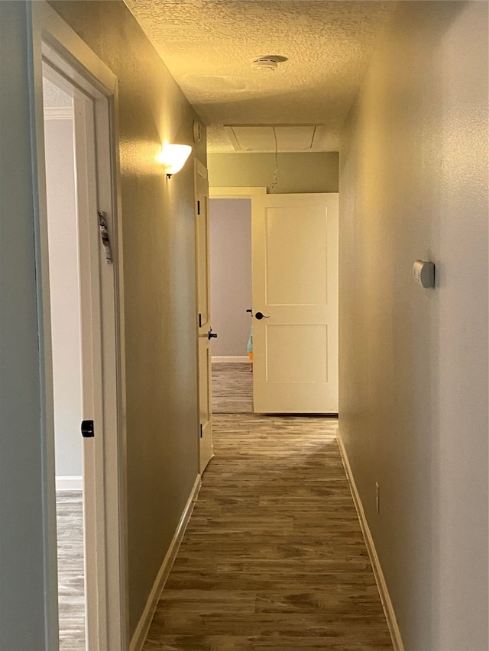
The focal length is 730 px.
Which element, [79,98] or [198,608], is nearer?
[79,98]

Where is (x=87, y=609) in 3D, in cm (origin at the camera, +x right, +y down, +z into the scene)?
(-54, 98, 252)

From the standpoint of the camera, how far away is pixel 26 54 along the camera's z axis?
151 cm

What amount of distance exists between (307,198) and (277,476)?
278 centimetres

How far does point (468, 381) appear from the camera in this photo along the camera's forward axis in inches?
63.4

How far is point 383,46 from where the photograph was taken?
2949 mm

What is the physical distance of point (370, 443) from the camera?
362 cm

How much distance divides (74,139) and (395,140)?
45.8 inches

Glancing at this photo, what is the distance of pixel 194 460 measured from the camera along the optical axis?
15.3 ft

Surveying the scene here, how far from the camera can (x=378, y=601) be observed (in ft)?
10.5

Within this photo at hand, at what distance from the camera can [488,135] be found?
1.44 metres

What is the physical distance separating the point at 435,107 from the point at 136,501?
70.6 inches

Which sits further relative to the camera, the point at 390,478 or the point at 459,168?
the point at 390,478

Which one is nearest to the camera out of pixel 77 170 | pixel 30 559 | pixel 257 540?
pixel 30 559

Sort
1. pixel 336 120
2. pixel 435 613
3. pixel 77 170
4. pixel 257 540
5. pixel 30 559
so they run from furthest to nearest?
pixel 336 120 → pixel 257 540 → pixel 77 170 → pixel 435 613 → pixel 30 559

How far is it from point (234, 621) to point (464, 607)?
1585 mm

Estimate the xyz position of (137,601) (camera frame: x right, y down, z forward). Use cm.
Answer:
(-41, 107, 280)

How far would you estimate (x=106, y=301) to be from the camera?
7.88 ft

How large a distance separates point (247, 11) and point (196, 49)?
59cm

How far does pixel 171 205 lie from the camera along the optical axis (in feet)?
12.1

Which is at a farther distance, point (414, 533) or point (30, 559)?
point (414, 533)

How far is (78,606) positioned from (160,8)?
97.6 inches

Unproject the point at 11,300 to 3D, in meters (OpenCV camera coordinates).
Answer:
(-0.46, -0.05, 1.44)
